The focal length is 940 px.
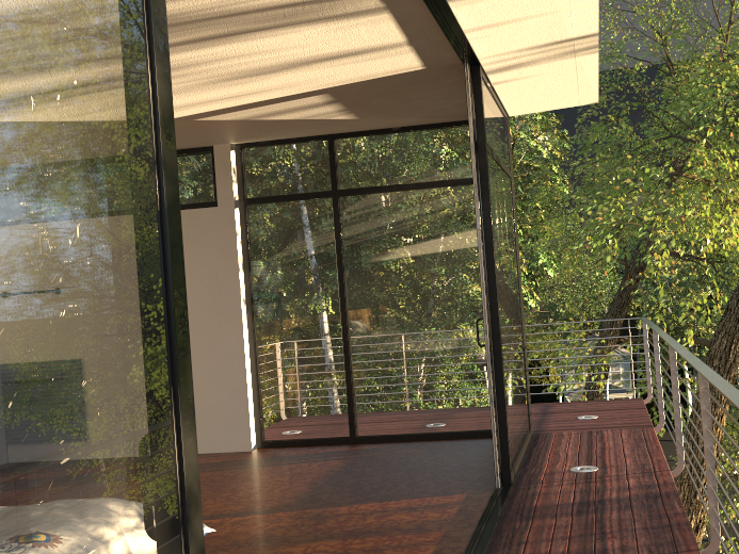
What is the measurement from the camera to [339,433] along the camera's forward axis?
7582 mm

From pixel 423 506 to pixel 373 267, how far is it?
2721 mm

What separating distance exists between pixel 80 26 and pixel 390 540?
3.73 m

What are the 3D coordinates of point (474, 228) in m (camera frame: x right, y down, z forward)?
(0.82, -0.38, 7.32)

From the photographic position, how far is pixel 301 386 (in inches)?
301

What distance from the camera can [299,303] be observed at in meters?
7.66

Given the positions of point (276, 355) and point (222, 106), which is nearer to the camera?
point (222, 106)

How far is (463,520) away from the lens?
15.7ft

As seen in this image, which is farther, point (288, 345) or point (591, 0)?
point (288, 345)

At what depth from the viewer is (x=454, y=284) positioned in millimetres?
7360

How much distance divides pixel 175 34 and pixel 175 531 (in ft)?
10.2

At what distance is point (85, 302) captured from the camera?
1126 millimetres

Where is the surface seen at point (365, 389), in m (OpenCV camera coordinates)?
(-0.03, 0.90, 7.53)

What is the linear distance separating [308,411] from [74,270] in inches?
261

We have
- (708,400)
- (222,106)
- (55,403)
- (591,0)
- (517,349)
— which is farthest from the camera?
(517,349)

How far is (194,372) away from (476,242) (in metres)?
2.51

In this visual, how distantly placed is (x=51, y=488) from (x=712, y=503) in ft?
11.2

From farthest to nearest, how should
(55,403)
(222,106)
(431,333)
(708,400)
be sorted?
1. (431,333)
2. (222,106)
3. (708,400)
4. (55,403)

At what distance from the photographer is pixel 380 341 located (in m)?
7.50

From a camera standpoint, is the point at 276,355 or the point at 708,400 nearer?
the point at 708,400

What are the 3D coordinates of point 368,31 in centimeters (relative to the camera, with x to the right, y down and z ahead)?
(0, -118, 453)

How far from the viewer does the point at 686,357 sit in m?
4.40

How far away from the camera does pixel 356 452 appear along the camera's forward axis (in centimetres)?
715
